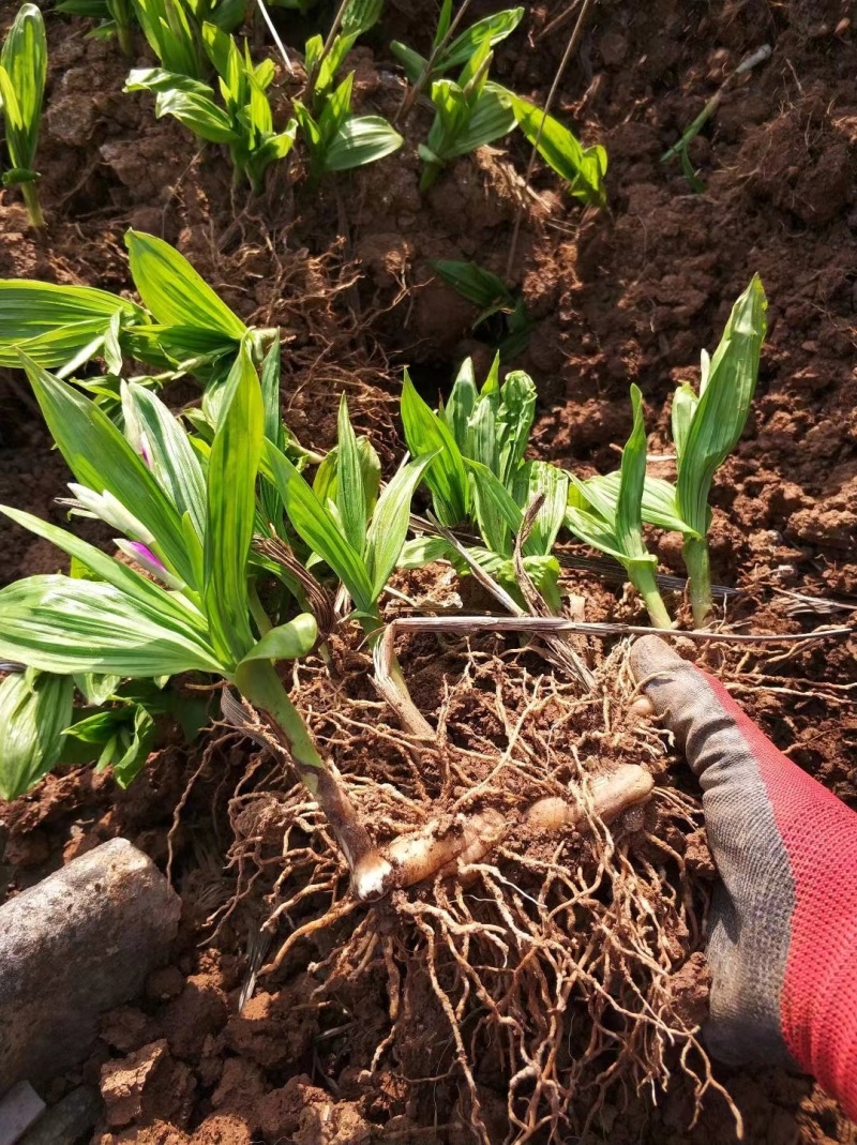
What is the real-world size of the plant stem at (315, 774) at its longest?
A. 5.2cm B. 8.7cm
B
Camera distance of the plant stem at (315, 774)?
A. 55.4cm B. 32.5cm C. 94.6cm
B
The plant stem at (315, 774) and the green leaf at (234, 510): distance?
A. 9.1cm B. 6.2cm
A
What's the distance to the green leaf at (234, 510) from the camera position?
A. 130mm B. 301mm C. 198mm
B
